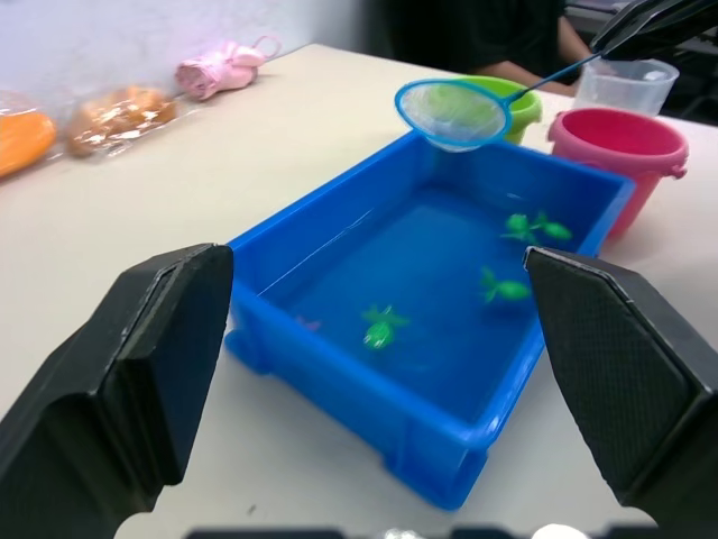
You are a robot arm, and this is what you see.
Of the surface at (224, 110) and the surface at (480, 515), nearest the camera position is the surface at (480, 515).
The depth of the surface at (583, 111) is thirty-nine centimetres.
In the real scene, the surface at (252, 280) and the surface at (480, 515) are separated by nineteen centimetres, point to point.
The estimated depth of the surface at (98, 74) from the camera is fifty-five centimetres.
Relative to the camera, the surface at (164, 382) sits at a depth of six centimetres.
Between the surface at (252, 280) and the surface at (52, 101), the object deeper in the scene is the surface at (52, 101).
A string stretched from the surface at (164, 382) to the surface at (98, 74) would measure sixty-three centimetres.
